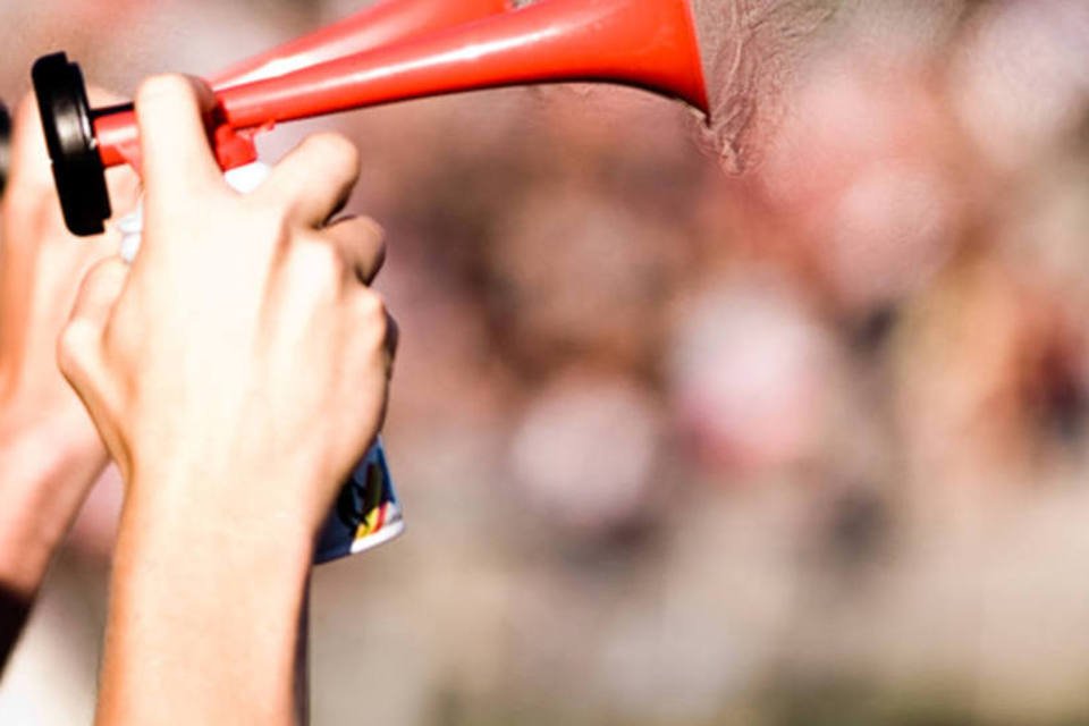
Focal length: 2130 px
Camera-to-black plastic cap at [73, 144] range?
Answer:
Depth: 64 centimetres.
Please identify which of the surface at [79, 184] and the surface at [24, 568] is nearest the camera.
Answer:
The surface at [79, 184] is nearer the lens.
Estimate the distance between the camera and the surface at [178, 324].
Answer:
Depth: 58 centimetres.
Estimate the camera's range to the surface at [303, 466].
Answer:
59 centimetres, roughly.
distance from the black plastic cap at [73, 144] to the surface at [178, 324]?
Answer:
approx 9 centimetres
